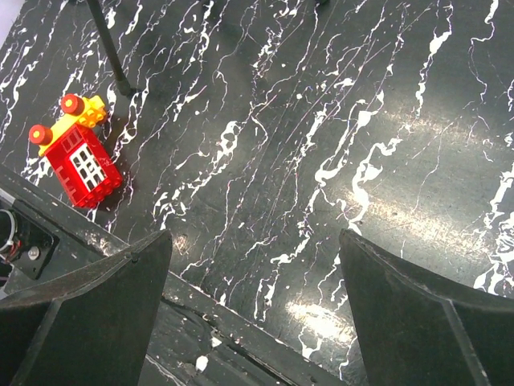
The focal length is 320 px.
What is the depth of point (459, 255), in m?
0.288
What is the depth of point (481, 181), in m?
0.294
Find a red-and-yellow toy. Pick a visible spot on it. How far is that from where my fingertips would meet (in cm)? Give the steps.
Where the fingertips would meet: pixel (254, 238), depth ~ 14.9 cm
Red-and-yellow toy: pixel (86, 172), depth ~ 45.2 cm
Ahead = object depth - fingertip depth = 45.2 - 14.9 = 30.3 cm
Right of the fingertips ~ -24.6 cm
Down from the fingertips ~ -5.4 cm
Distance = sqrt(ahead**2 + right**2 + down**2) = sqrt(30.3**2 + (-24.6)**2 + (-5.4)**2) = 39.4 cm
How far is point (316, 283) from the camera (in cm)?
32.6
